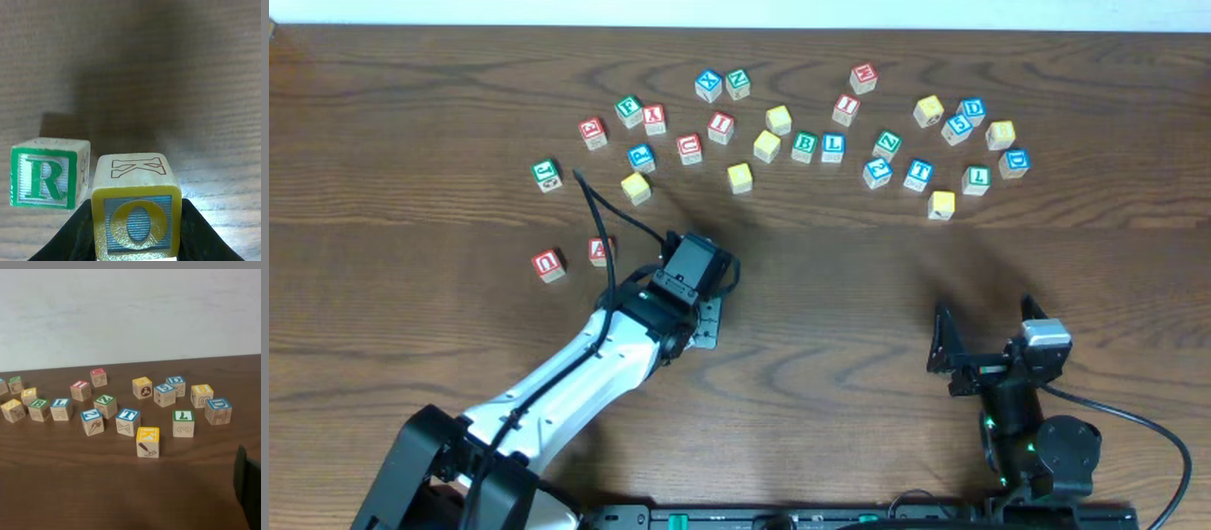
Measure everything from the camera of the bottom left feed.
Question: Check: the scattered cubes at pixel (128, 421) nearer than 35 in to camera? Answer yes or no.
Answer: yes

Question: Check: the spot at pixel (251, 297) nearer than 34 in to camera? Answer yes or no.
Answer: yes

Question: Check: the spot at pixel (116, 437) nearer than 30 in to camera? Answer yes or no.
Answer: yes

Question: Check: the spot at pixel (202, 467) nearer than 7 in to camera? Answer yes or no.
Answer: no

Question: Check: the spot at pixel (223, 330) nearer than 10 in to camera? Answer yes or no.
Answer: no

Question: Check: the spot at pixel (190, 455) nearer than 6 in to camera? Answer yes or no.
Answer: no

